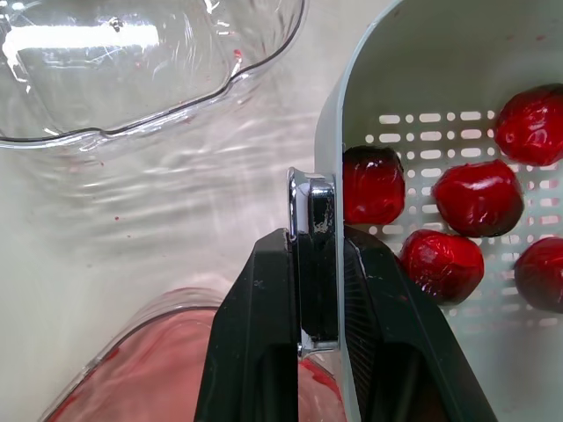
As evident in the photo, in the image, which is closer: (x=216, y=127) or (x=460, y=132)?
(x=460, y=132)

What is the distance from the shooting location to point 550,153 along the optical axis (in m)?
0.117

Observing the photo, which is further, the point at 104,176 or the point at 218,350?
the point at 104,176

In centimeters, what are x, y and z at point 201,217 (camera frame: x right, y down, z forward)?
(-4.5, 0.3, 19.2)

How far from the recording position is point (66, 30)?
7.02 inches

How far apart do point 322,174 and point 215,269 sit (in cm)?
12.6

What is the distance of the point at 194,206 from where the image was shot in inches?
7.54

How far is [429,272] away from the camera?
11.1 cm

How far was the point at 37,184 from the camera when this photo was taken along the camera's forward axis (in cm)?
17.0

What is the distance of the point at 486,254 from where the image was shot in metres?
0.131

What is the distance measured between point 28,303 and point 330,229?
0.166 m

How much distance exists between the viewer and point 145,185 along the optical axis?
18.3 cm

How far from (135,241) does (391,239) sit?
5.11 inches

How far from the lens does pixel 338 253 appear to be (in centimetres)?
7.7

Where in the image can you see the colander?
(414, 52)

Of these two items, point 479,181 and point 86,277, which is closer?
point 479,181

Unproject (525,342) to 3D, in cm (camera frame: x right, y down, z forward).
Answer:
(9.4, 5.0, 13.2)

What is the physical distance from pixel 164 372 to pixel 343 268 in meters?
0.142
